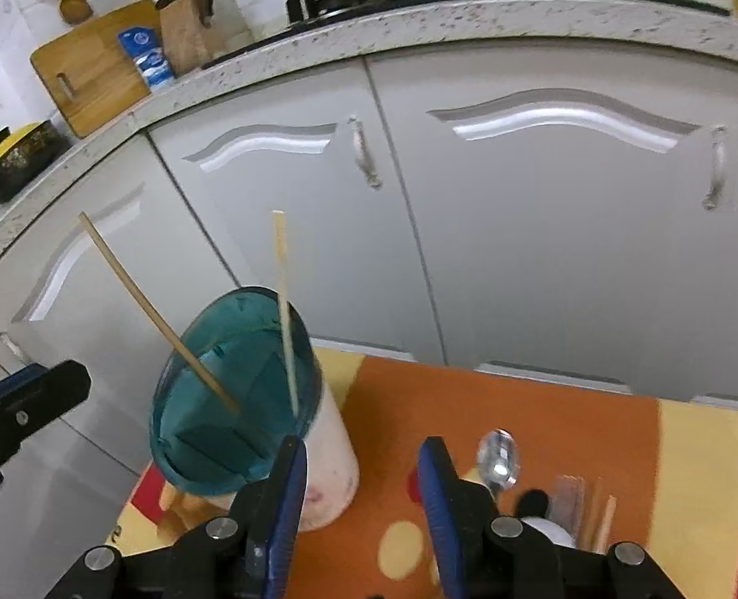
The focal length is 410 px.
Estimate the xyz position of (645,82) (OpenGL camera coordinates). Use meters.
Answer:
(0.286, 0.236, -0.317)

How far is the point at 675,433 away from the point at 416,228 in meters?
0.451

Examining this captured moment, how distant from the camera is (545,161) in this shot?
44.3 cm

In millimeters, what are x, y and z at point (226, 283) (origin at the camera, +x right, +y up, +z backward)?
(-316, 39, -884)

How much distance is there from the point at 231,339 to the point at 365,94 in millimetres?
361

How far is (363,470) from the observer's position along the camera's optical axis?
298 millimetres

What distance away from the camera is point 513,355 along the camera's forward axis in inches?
28.54

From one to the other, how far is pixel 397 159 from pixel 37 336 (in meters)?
0.606

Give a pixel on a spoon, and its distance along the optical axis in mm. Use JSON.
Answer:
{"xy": [498, 459], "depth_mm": 260}

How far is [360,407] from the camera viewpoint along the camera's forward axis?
34.2 cm

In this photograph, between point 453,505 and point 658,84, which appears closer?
point 453,505

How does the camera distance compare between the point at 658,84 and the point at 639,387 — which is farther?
the point at 639,387

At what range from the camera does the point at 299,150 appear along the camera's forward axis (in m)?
0.576

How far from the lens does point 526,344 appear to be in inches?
27.11

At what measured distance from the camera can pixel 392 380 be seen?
0.353m

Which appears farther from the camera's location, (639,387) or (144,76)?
(144,76)

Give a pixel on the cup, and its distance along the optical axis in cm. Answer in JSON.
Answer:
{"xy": [237, 389], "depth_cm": 26.7}

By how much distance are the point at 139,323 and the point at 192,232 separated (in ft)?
0.711

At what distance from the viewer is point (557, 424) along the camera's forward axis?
0.279 meters
